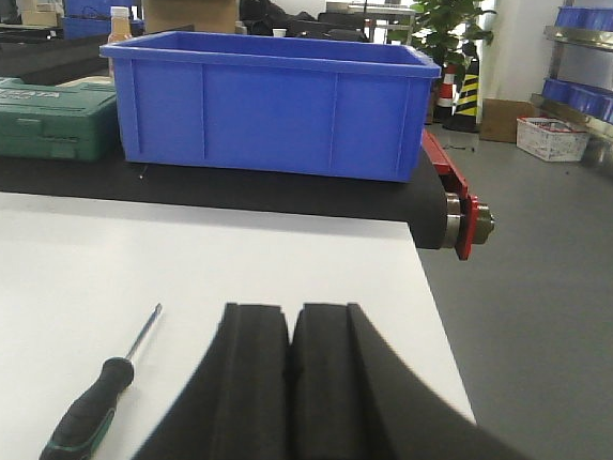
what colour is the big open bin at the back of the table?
the big bin is blue.

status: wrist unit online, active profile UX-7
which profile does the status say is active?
profile UX-7

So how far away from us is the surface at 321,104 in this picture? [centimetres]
75.0cm.

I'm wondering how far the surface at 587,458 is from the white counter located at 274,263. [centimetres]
117.9cm.

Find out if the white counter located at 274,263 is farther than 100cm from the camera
No.

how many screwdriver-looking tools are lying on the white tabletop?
there's just one on the white tabletop.

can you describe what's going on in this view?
a dark gripper reaches in from the bottom over a white tabletop, with a screwdriver-like tool lying on the left. behind it there's a large open bin on a dark surface, next to a green case. further back you can see a plant and some more bins on the right.

